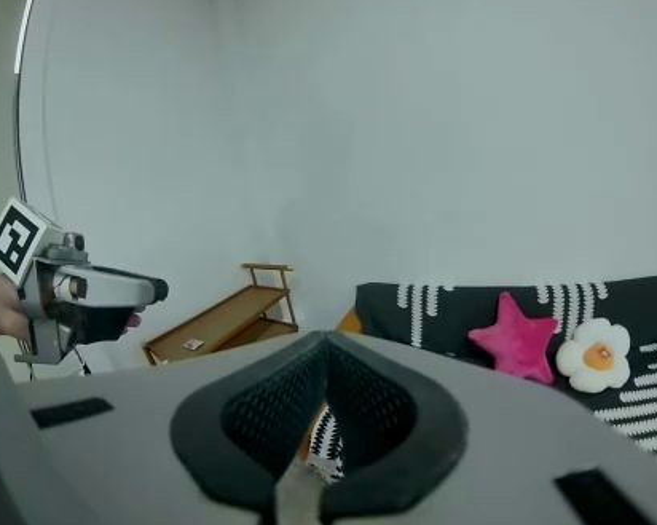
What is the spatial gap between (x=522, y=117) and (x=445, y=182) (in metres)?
0.394

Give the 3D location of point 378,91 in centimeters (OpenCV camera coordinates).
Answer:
(21.7, -71.6, 84.8)

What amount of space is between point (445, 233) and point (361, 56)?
86.7 cm

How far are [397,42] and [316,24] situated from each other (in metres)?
0.441

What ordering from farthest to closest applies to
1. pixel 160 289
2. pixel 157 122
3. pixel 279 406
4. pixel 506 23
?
pixel 157 122 > pixel 506 23 > pixel 160 289 > pixel 279 406

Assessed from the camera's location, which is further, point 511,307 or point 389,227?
point 389,227

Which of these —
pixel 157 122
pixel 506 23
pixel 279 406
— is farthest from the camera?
pixel 157 122

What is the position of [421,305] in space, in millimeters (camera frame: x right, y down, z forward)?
(416, 202, 1056)

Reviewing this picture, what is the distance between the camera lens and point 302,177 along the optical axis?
3.879 ft

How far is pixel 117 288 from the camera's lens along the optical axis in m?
0.192

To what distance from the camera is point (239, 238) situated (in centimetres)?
137.5

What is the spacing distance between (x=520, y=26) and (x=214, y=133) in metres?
1.546

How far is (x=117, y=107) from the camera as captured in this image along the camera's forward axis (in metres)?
0.710

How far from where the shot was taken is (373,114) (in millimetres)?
897

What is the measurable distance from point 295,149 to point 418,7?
0.882 metres

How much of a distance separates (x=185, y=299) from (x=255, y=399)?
125.1 centimetres

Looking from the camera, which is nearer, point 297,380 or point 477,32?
point 297,380

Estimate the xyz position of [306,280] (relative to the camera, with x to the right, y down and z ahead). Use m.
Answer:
(-0.126, 0.104, 1.418)

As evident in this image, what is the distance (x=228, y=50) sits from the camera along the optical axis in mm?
1056

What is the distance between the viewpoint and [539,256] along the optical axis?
0.792 meters

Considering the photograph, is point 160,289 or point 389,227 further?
point 389,227

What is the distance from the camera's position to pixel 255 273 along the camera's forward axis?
142.8cm

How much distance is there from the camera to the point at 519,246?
0.823 metres
